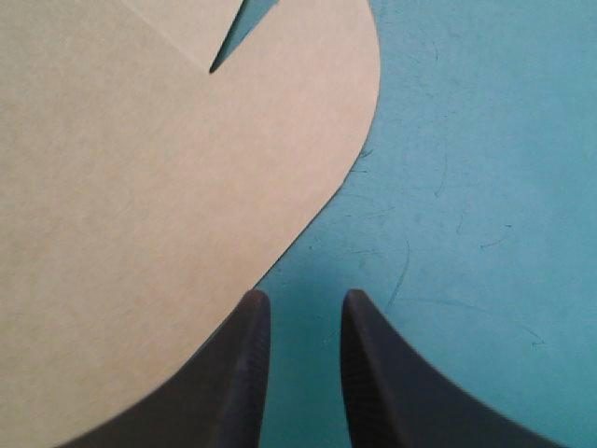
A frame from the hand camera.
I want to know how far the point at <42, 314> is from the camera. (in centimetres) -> 25.9 cm
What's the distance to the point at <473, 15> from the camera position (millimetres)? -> 284 mm
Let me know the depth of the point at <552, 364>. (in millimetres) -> 255 mm
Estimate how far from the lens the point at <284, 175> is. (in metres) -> 0.270 m
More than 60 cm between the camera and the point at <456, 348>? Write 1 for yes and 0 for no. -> 0
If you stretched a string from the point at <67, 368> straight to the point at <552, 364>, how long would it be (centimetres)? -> 26.6 cm
